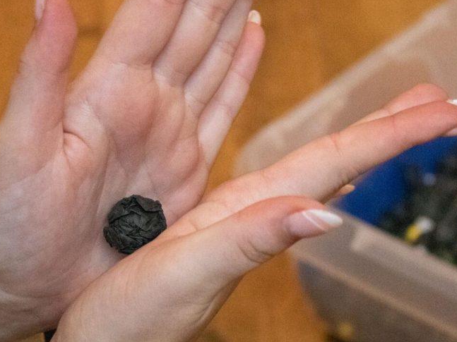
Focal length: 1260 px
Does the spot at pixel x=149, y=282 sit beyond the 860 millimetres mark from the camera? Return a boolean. false
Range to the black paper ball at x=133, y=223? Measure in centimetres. I'd say 52.0 centimetres.
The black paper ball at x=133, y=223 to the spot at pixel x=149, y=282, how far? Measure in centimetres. Estimated: 5.0 centimetres.
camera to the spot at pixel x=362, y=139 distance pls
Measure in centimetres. 48.7 centimetres.
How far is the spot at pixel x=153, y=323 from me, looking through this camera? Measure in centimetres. About 48.0 centimetres.
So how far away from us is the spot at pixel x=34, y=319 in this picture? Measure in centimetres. Estimated at 54.3 centimetres.
